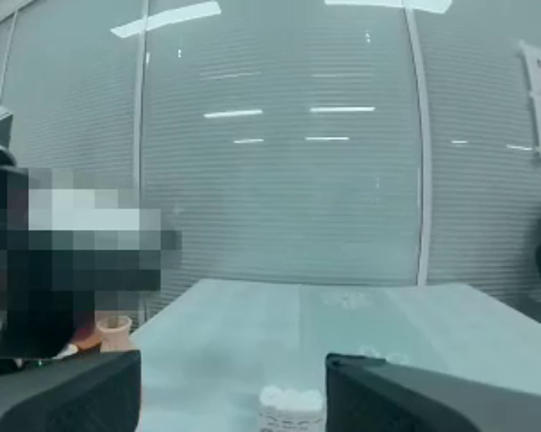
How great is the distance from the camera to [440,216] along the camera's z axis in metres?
0.908

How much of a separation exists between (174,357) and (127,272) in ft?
1.366

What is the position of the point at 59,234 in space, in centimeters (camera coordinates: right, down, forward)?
(-9.7, 0.8, 10.2)

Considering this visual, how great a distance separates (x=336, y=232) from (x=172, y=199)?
633 mm

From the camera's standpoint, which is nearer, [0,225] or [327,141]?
[0,225]

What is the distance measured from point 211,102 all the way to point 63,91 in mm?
833

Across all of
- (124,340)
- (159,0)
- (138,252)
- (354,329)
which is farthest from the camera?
(159,0)

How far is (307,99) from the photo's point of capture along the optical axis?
94.0 cm

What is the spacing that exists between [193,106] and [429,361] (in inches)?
42.10

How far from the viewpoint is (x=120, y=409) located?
2.63 inches

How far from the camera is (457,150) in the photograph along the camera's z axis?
89.3cm

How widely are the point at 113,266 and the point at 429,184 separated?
101.3cm

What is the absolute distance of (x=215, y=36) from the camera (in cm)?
96.5

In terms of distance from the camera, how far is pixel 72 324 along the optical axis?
0.128 meters

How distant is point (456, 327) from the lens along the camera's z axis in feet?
1.863

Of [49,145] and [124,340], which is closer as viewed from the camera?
[124,340]

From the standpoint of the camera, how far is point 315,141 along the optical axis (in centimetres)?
94.3

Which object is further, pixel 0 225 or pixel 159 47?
pixel 159 47

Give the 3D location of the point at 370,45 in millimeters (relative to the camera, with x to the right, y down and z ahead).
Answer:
(387, -632, 907)

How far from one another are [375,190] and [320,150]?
23.6 centimetres

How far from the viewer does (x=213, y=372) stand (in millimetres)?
419

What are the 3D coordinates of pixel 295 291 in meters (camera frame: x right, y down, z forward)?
(0.085, 0.248, 0.869)

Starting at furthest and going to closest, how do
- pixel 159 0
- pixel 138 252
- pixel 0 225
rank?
1. pixel 159 0
2. pixel 138 252
3. pixel 0 225
